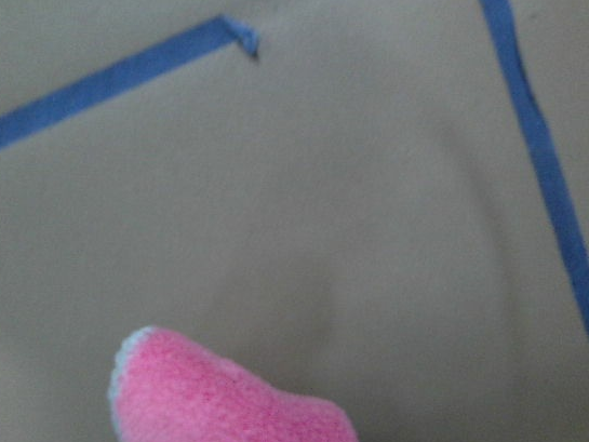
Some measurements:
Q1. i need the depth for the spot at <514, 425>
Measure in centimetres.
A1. 19.9 cm

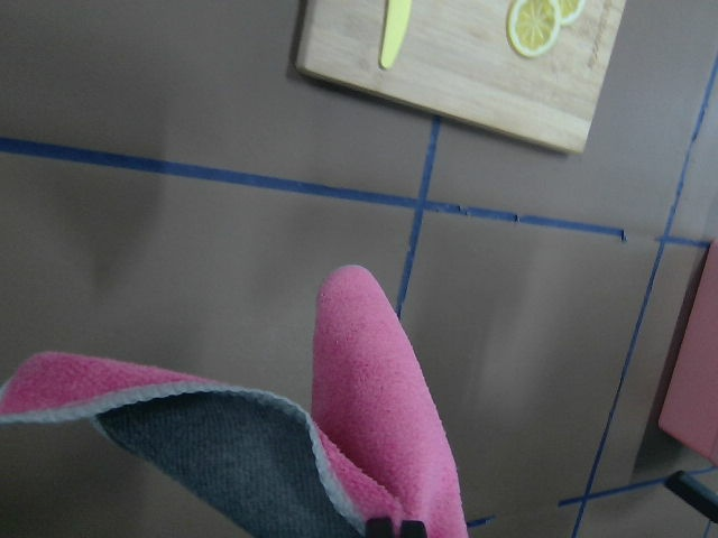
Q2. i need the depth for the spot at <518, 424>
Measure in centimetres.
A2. 65.3 cm

